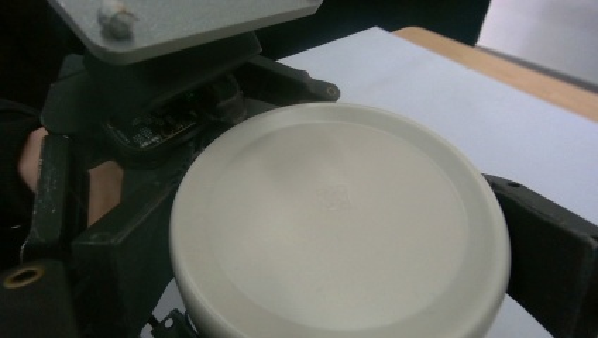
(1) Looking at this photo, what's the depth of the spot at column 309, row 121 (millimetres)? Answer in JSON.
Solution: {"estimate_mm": 94}
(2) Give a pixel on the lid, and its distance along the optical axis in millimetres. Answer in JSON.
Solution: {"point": [339, 223], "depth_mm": 71}
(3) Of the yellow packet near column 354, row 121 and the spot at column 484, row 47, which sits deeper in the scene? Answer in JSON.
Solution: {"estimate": null}
